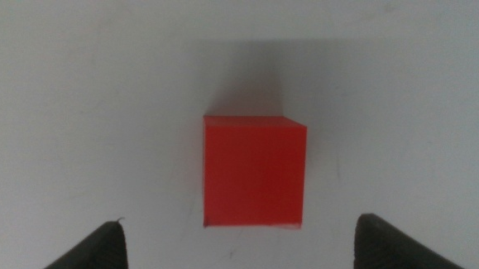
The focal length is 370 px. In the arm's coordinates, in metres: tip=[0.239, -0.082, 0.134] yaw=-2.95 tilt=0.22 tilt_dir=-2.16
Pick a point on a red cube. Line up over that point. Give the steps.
Red cube: pixel (253, 170)
Where the gripper would land: (219, 194)
Gap right in the image ≈ 0.016 m
Gap up in the image ≈ 0.010 m
Image right, in the arm's axes = (cos(yaw), sin(yaw)) = (cos(-2.95), sin(-2.95)) = (-0.982, -0.190)
Image up, in the arm's axes = (-sin(yaw), cos(yaw)) = (0.190, -0.982)
Move = gap right × image right + gap up × image up = 0.016 × (-0.982, -0.190) + 0.010 × (0.190, -0.982) = (-0.014, -0.013) m
New position = tip + move = (0.239, -0.082) + (-0.014, -0.013) = (0.225, -0.095) m
Distance to move = √((-0.014)² + (-0.013)²) = 0.019 m
Lined up already (within 0.02 m)? 0.019 < 0.02, so yes
